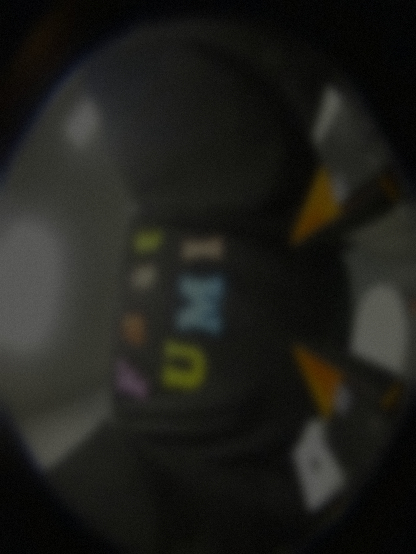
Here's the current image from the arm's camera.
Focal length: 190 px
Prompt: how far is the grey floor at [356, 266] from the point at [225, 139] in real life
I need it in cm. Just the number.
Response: 132.4

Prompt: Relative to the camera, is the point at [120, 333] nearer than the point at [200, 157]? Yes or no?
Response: No.

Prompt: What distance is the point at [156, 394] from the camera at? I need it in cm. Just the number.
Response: 115.3

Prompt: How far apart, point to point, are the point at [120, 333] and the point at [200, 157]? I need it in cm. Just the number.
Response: 150.5

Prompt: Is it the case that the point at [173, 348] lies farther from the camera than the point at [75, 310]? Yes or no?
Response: No.

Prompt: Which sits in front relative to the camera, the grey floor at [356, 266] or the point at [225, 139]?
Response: point at [225, 139]

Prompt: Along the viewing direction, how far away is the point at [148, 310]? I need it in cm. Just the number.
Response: 136.0

